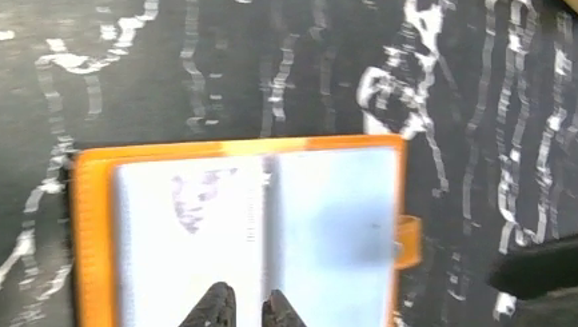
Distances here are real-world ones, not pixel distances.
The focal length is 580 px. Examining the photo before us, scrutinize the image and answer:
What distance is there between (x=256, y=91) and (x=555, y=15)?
0.846ft

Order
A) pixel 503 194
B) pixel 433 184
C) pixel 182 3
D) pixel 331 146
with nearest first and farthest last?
pixel 182 3 → pixel 331 146 → pixel 433 184 → pixel 503 194

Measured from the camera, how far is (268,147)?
22.1 cm

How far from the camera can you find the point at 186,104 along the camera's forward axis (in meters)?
0.20

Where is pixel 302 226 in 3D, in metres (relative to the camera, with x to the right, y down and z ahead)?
(0.005, 0.026, 0.233)

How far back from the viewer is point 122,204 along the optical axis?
17.7cm

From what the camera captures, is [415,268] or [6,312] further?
[415,268]

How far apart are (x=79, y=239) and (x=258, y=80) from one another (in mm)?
93

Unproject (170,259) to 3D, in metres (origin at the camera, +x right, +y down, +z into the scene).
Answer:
(-0.040, 0.032, 0.190)

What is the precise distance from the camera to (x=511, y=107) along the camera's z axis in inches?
14.37

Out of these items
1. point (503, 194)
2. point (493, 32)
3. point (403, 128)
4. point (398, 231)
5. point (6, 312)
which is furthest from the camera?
point (503, 194)

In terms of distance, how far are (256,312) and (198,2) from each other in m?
0.12

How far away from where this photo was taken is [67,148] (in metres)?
0.18

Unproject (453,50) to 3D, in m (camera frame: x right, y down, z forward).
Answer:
(0.086, -0.059, 0.316)

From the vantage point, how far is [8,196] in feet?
0.54

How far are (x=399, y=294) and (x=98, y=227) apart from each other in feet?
0.59

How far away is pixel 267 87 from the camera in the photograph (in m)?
0.23

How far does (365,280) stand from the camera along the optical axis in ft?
0.85

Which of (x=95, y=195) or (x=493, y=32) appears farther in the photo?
(x=493, y=32)

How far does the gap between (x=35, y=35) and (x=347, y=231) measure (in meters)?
0.14

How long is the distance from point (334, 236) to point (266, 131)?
0.05 metres

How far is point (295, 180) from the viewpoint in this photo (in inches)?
9.03
